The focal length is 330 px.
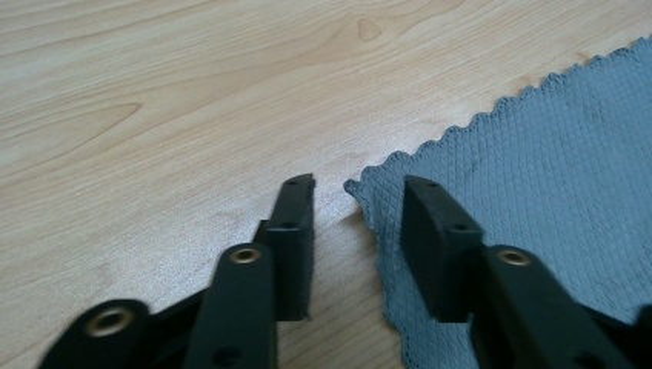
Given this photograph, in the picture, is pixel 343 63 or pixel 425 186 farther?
pixel 343 63

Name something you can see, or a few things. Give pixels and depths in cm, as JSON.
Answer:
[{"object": "cloth", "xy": [538, 154], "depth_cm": 12.7}]

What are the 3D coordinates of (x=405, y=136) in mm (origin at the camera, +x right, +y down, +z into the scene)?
(31, -19, 130)

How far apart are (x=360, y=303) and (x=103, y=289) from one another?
0.079 m

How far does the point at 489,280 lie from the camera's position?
6.3 cm

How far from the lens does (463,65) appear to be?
0.483ft

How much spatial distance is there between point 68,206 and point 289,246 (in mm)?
91

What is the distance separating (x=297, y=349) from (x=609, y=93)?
0.528 ft

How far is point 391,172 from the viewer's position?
105 millimetres

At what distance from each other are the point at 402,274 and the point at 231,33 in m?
0.130

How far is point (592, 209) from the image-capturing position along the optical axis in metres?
0.103

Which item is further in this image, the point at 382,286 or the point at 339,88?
the point at 339,88

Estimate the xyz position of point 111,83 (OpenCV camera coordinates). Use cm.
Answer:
(-9.0, -4.2, 13.9)

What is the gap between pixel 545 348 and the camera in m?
0.046

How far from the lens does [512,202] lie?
10.4 centimetres

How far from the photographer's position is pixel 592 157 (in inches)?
5.01

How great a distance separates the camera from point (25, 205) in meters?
0.114

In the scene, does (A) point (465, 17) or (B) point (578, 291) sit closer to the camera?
(B) point (578, 291)
